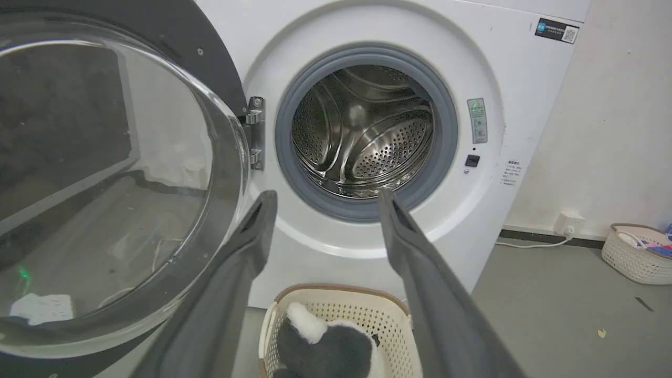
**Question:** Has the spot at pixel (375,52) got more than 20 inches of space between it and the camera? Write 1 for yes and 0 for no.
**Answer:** 0

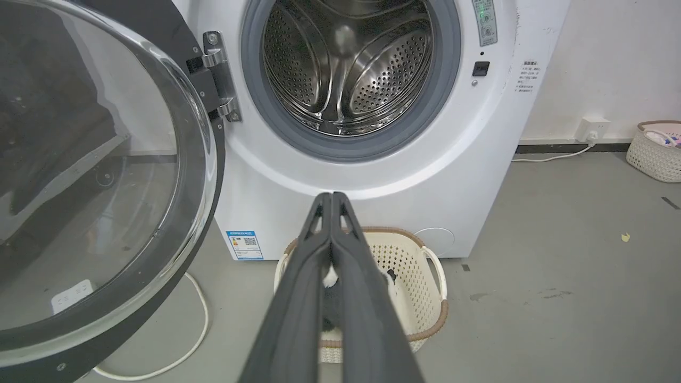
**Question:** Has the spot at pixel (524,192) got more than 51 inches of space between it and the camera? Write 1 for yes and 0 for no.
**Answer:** 0

